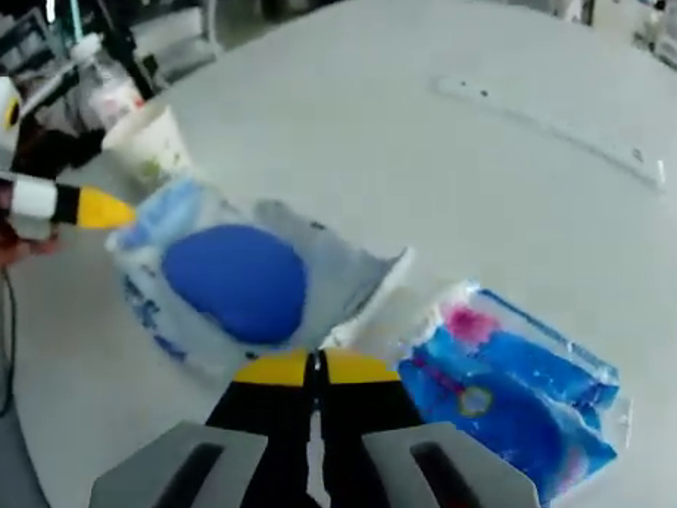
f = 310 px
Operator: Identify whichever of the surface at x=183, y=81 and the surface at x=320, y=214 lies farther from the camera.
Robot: The surface at x=183, y=81
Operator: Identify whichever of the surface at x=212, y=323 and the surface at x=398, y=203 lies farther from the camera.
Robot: The surface at x=398, y=203
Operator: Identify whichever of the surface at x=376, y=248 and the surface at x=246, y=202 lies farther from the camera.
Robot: The surface at x=246, y=202
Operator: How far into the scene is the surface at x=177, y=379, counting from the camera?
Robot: Approximately 6.7 inches
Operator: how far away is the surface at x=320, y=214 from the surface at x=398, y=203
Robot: Approximately 2.3 inches
